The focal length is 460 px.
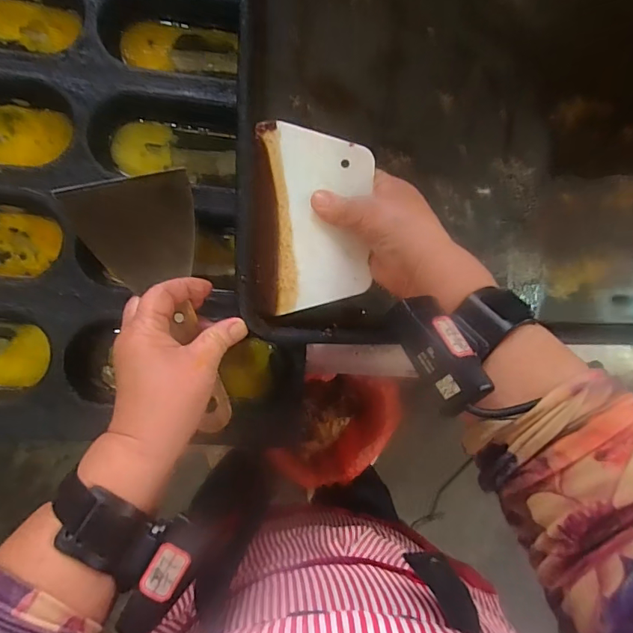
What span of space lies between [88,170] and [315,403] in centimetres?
71.9

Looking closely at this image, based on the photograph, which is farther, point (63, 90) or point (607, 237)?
point (607, 237)

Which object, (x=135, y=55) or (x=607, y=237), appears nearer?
(x=135, y=55)

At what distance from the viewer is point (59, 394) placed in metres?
0.378

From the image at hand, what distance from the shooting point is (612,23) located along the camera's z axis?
0.486 metres

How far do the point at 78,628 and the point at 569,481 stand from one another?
0.272 meters

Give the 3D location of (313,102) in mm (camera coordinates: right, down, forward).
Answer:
(-2, -188, 410)

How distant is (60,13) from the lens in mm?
420

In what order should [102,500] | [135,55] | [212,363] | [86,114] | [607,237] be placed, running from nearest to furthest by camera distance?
1. [102,500]
2. [212,363]
3. [86,114]
4. [135,55]
5. [607,237]

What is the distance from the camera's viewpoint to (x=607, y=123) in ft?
1.584

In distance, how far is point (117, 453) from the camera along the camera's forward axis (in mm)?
275

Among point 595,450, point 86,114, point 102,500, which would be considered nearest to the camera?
point 595,450

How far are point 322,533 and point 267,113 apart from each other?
36.6 centimetres

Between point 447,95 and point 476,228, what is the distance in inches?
5.09

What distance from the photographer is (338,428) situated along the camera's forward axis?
98.9 cm

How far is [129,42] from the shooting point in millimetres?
422

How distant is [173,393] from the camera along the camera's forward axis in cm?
28.8

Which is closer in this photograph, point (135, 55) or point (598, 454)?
point (598, 454)

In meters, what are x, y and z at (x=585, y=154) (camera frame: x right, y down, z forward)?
(0.273, -0.164, 0.470)

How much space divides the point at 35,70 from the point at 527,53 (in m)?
0.453

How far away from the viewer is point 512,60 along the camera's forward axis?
456 mm

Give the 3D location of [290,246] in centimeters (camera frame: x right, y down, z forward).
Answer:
(-2.1, -5.5, 36.8)

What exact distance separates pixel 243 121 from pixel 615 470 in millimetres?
324
